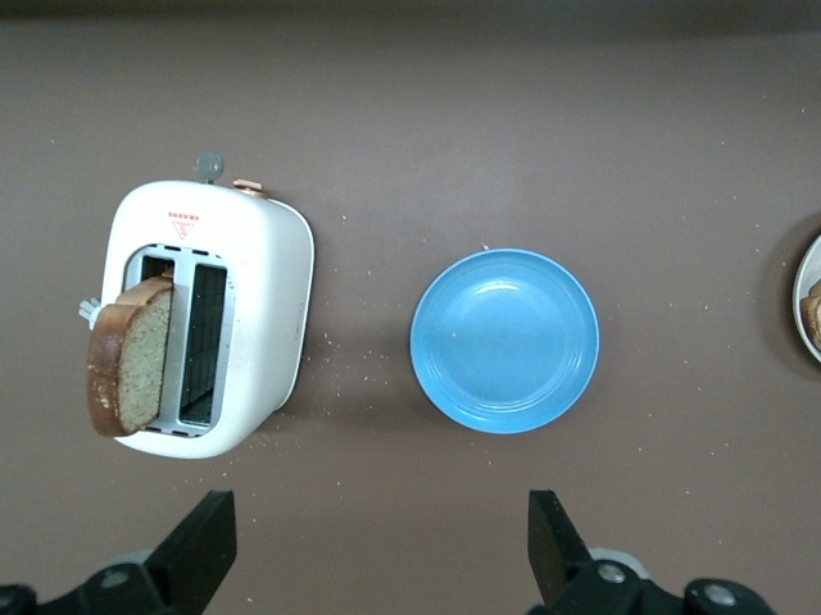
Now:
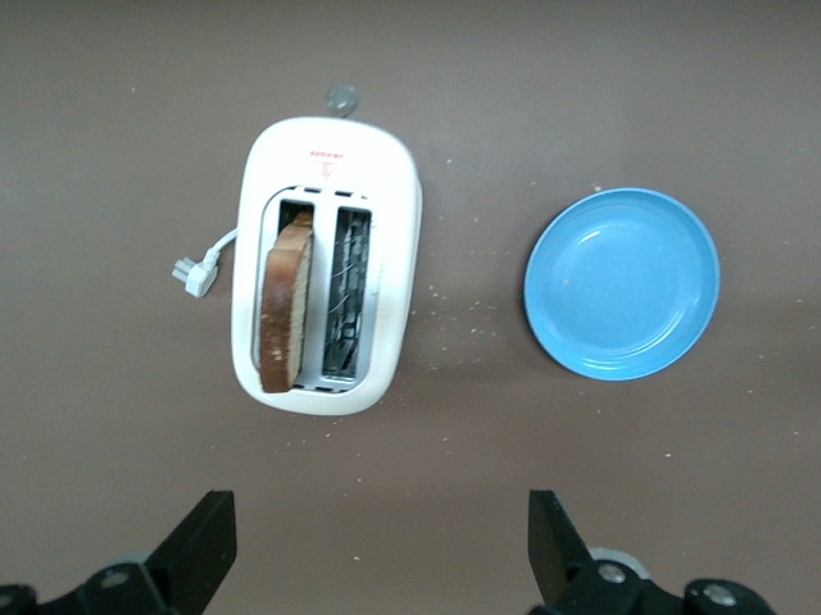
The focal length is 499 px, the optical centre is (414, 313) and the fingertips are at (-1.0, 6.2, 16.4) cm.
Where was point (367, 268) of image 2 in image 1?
[222, 320]
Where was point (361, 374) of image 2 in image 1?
[214, 420]
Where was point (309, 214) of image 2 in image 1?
[171, 269]
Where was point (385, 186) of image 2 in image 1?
[240, 246]
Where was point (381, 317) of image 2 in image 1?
[232, 367]
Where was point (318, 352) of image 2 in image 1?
[176, 398]
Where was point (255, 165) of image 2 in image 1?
[120, 224]
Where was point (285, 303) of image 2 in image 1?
[113, 355]
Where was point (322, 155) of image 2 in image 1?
[179, 217]
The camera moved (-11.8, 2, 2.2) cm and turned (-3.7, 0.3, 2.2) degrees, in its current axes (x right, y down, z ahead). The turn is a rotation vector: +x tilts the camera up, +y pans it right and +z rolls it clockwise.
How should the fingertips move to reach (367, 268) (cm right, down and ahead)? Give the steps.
Same point in image 1: (222, 320)
Lens distortion: small
With the camera's turn undone = (222, 320) rotated by (3.7, -0.3, -2.2) degrees = (219, 295)
Shift in x = 219 - 367 = -148 px
Pixels from centre = 219 - 414 = -195 px
Depth = (focal length * move right - pixels from centre * move ahead) / shift = (499 * (-11.8) - (-195) * 2.2) / (-148) = (-5888.2 - (-429)) / (-148) = -5459.2 / (-148) = 36.9 cm
Right of the camera = (x - centre x) * depth / focal length = (367 - 414) * 36.9 / 499 = -3.5 cm
Down from the camera = (y - centre y) * depth / focal length = (268 - 313) * 36.9 / 499 = -3.3 cm
From the fingertips = (right, down, depth) - fingertips = (-3.5, -3.3, 36.9) - (-1.0, 6.2, 16.4) = (-2.5, -9.5, 20.5) cm
Between the fingers? no
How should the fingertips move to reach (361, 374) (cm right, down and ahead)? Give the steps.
Same point in image 1: (214, 420)
Lens distortion: small
With the camera's turn undone = (214, 420) rotated by (3.7, -0.3, -2.2) degrees = (217, 394)
Shift in x = 217 - 361 = -144 px
Pixels from centre = 217 - 414 = -197 px
Depth = (focal length * move right - pixels from centre * move ahead) / shift = (499 * (-11.8) - (-197) * 2.2) / (-144) = (-5888.2 - (-433.4)) / (-144) = -5454.8 / (-144) = 37.9 cm
Right of the camera = (x - centre x) * depth / focal length = (361 - 414) * 37.9 / 499 = -4.0 cm
Down from the camera = (y - centre y) * depth / focal length = (374 - 313) * 37.9 / 499 = 4.6 cm
From the fingertips = (right, down, depth) - fingertips = (-4.0, 4.6, 37.9) - (-1.0, 6.2, 16.4) = (-3.0, -1.6, 21.5) cm
Between the fingers? no
